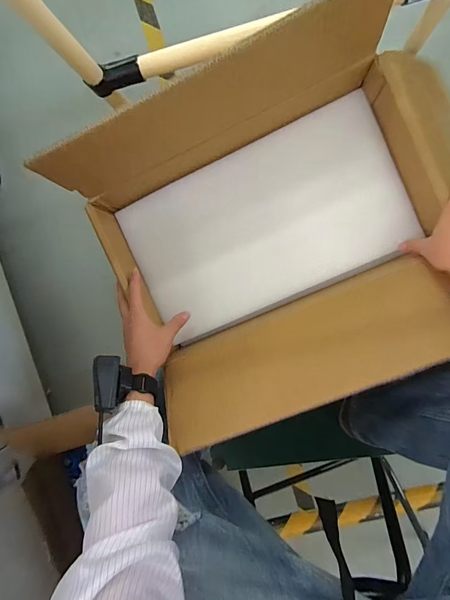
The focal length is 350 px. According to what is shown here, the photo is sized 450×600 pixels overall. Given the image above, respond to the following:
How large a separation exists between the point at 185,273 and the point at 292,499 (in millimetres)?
750

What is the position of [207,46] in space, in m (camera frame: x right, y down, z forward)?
(-0.022, -0.327, 0.446)

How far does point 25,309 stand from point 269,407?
83.0 centimetres

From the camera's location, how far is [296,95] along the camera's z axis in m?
0.503

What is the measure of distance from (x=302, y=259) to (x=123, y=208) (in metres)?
0.327

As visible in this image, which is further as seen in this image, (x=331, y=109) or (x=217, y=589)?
(x=331, y=109)

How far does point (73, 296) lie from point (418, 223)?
0.898 m

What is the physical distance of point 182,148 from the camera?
1.647 feet

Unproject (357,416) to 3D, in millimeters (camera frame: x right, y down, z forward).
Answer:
(247, 217, 644)

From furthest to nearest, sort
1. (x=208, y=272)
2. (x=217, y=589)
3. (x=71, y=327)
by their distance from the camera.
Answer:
(x=71, y=327) → (x=208, y=272) → (x=217, y=589)

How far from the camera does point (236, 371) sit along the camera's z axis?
0.483m

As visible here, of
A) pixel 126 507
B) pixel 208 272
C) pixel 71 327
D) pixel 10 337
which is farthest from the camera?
pixel 71 327

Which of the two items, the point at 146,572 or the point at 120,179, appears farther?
the point at 120,179

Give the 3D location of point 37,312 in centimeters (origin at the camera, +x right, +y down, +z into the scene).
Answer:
(-54.1, 3.5, 99.5)

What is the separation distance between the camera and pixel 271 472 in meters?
0.923

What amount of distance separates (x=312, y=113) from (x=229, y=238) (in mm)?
238

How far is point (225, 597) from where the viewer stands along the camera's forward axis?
16.51 inches

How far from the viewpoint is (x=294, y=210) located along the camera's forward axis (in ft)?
1.885

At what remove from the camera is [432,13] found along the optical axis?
1.615 feet

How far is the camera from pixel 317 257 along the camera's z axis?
1.904ft

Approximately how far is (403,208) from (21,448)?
0.920 m

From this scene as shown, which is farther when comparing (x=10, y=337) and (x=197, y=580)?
(x=10, y=337)

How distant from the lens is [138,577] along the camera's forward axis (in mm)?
308
